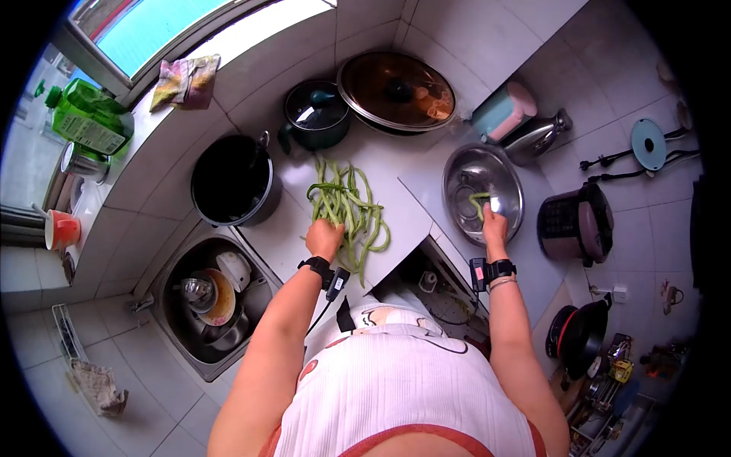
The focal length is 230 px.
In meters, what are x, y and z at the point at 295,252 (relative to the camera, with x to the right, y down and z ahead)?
(-0.156, 0.048, 0.630)

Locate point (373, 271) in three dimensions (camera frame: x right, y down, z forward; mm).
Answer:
(57, 101, 643)

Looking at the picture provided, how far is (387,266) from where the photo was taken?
0.652m

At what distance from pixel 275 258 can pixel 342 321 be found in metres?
0.281

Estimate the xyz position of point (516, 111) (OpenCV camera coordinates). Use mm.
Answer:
(448, -336, 455)

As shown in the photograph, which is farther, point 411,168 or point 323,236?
point 411,168

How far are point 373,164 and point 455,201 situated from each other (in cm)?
27.2

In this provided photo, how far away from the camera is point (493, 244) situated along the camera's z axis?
1.392ft

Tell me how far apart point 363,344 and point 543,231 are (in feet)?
2.489

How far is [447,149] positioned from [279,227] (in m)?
0.615

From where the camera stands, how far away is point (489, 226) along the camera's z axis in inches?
17.37

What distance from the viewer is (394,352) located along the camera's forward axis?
24.8cm

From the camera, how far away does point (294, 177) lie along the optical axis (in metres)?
1.469

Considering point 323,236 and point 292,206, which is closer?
point 323,236

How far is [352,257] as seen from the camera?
602mm

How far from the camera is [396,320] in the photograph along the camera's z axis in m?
0.424

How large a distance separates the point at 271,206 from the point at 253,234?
98 millimetres

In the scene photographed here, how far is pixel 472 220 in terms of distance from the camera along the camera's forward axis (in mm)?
648

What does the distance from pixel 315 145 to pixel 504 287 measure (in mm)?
583

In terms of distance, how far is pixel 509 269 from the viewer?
0.384m
